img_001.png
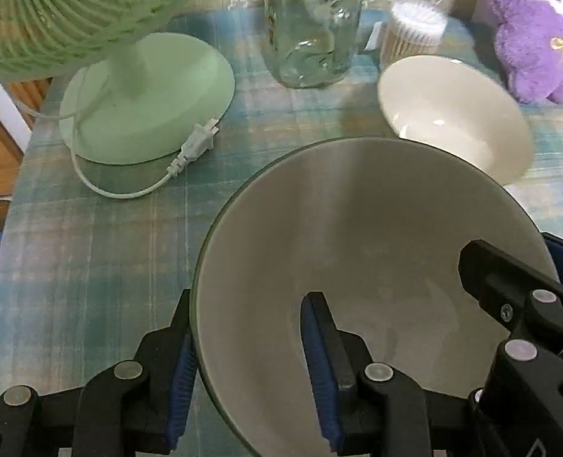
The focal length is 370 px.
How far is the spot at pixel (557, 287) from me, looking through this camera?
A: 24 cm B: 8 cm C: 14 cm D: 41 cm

B

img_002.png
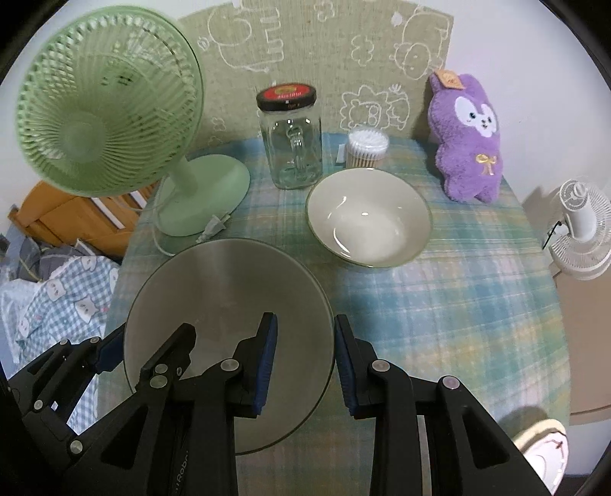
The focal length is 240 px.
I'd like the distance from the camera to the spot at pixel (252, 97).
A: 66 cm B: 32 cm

B

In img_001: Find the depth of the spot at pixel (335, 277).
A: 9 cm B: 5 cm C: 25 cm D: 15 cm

D

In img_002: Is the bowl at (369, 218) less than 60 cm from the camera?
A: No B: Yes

B

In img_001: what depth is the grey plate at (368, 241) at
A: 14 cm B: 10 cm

A

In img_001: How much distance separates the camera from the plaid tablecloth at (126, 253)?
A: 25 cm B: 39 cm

A

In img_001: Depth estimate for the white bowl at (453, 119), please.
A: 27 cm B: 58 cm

A

